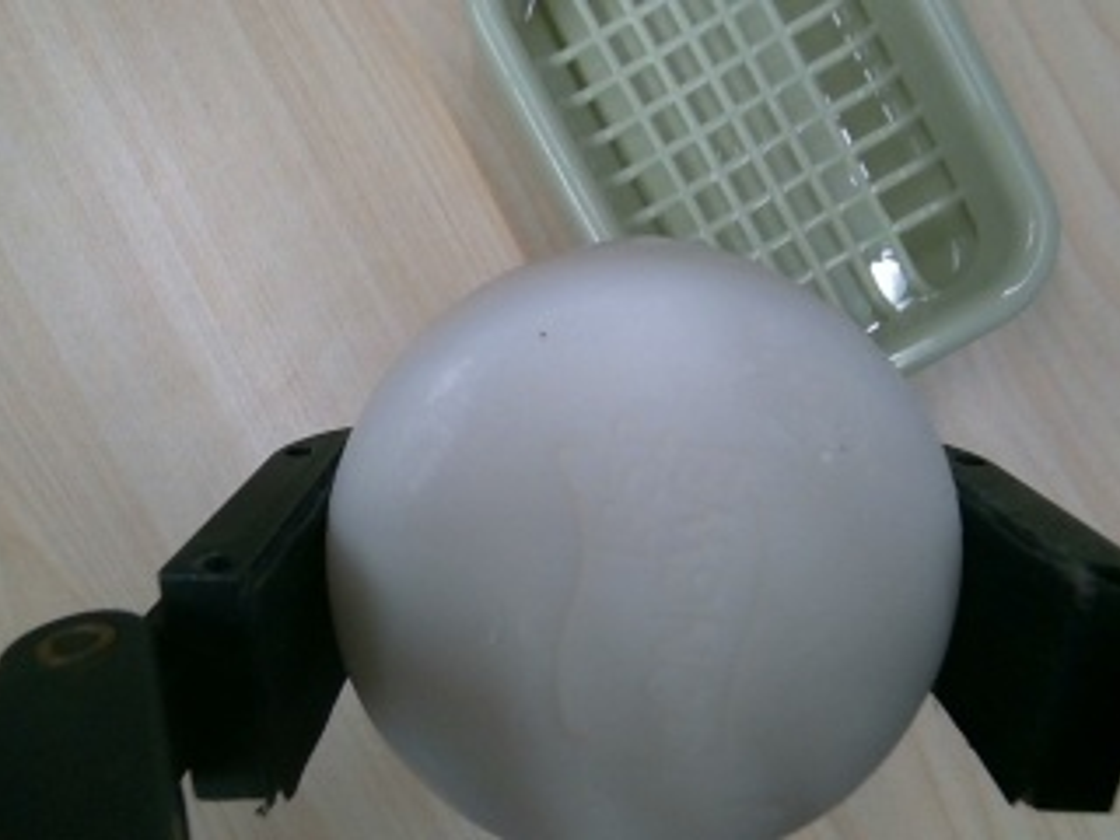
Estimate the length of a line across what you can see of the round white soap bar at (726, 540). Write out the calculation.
Physical size ≈ 6.3 cm
Opposite edges: (330, 540), (957, 540)
Apparent size = 957 - 330 = 627 px
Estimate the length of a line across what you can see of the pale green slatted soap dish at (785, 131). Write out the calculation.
Physical size ≈ 10.0 cm
Opposite edges: (554, 185), (1044, 185)
Apparent size = 1044 - 554 = 490 px
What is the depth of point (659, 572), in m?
0.068
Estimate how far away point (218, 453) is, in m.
0.191
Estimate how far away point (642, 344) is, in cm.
6.8
